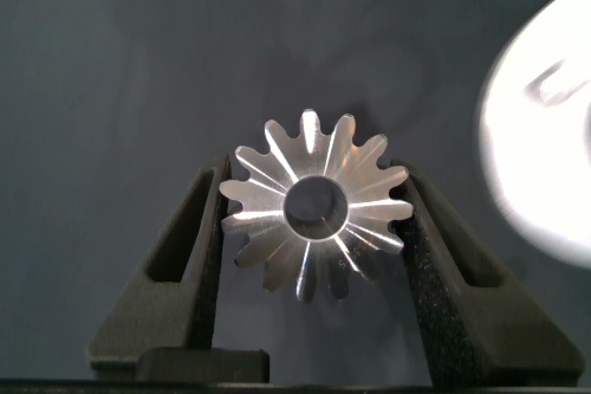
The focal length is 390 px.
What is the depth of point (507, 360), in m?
0.06
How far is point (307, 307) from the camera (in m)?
0.21
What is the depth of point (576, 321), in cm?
20.1
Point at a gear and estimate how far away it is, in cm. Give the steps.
Pixel: (325, 245)
Edge pixels: (306, 110), (323, 276)
Span in the image = √((323 − 306)² + (276 − 110)²) = 167 px
Physical span ≈ 4.3 cm
Depth = focal length × physical span / span in the image = 390 × 4.3 / 167 = 10.0 cm
